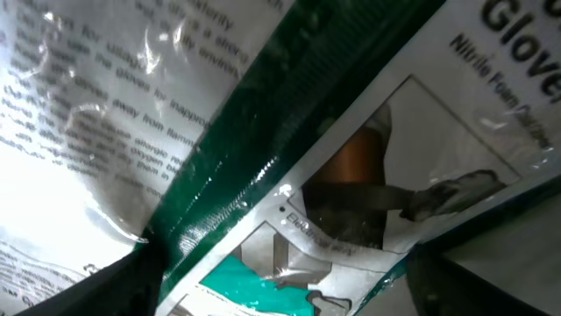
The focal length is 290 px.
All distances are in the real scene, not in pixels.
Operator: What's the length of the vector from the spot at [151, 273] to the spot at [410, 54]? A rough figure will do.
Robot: Roughly 10 cm.
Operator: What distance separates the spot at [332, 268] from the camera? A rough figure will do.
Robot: Roughly 10 cm.
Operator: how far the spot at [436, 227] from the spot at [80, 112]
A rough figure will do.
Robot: Roughly 11 cm.
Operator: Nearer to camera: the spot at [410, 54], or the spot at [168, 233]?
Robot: The spot at [410, 54].
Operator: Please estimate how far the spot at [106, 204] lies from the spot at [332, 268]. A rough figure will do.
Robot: Roughly 7 cm.
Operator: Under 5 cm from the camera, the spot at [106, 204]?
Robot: No.
